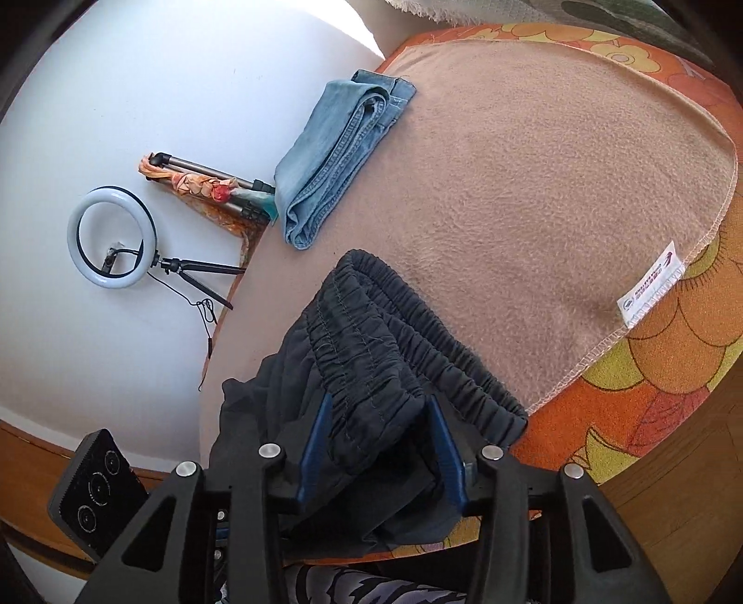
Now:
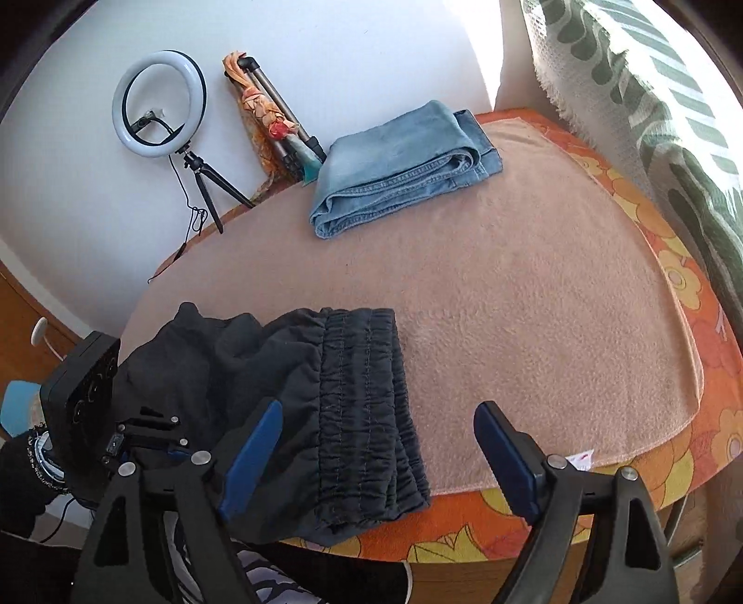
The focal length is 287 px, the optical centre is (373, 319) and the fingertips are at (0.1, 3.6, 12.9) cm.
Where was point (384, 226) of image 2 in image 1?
[348, 201]
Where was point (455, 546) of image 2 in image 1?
[590, 463]
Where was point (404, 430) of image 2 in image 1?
[456, 357]
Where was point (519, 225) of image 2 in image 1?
[456, 114]
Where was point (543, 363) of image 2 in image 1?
[558, 199]
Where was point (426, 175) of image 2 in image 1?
[354, 135]
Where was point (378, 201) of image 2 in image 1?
[330, 185]
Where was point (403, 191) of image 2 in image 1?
[345, 162]
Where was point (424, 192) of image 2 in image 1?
[363, 151]
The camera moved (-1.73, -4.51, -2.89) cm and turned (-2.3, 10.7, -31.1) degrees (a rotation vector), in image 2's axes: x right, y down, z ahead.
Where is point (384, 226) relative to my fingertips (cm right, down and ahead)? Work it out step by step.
Same point in image 1: (348, 201)
Lens distortion: too large to triangulate
Estimated depth ~ 31.4 cm
Right of the camera ~ 1.2 cm
Down from the camera ~ -10.6 cm
From the fingertips = (right, down, depth) - fingertips = (1.2, -10.6, 31.4) - (0.1, 3.6, 12.9) = (1.1, -14.2, 18.5) cm
Between the fingers? no
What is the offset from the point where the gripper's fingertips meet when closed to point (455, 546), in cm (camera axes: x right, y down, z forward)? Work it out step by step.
Same point in image 1: (590, 463)
Lens distortion: too large to triangulate
Estimated depth ~ 12.9 cm
Right of the camera ~ 5.0 cm
Down from the camera ~ 13.8 cm
From the fingertips = (right, down, depth) - fingertips = (5.0, 13.8, 12.9) - (0.1, 3.6, 12.9) = (4.9, 10.2, 0.0) cm
Between the fingers? no
